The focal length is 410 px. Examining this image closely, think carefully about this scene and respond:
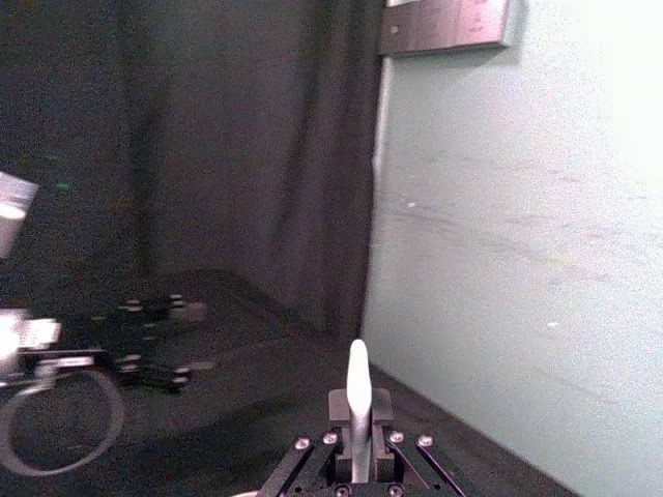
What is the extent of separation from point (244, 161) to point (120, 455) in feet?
1.901

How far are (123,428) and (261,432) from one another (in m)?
0.143

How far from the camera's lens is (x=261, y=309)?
2.361 ft

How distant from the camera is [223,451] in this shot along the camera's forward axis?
40.4cm

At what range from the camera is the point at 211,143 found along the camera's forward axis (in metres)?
0.788

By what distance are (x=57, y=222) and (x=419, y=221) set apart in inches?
26.36

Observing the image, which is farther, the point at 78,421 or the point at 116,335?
the point at 78,421

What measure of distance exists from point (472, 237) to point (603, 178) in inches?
9.03

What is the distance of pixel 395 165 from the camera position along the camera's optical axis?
87.3cm

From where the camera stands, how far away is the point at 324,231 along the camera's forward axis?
3.012 ft

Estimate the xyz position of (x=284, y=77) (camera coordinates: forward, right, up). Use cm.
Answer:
(80.0, -9.2, 33.9)

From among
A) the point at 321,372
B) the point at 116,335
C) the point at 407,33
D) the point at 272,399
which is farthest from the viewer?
the point at 407,33

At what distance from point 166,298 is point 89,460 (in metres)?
0.163

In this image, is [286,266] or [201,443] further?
[286,266]

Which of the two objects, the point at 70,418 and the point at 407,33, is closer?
the point at 70,418

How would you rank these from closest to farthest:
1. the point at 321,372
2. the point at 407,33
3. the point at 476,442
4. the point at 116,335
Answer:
the point at 116,335, the point at 476,442, the point at 321,372, the point at 407,33

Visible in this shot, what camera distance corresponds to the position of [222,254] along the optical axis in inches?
34.82

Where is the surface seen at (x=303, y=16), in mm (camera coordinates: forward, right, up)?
(775, -54, 447)

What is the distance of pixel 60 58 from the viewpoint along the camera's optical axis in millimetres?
622

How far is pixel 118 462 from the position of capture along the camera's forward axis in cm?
38.2

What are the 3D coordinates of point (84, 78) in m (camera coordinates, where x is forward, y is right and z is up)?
(0.645, -0.394, 0.274)

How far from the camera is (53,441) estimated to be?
15.64 inches

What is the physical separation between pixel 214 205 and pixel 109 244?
21.0 cm
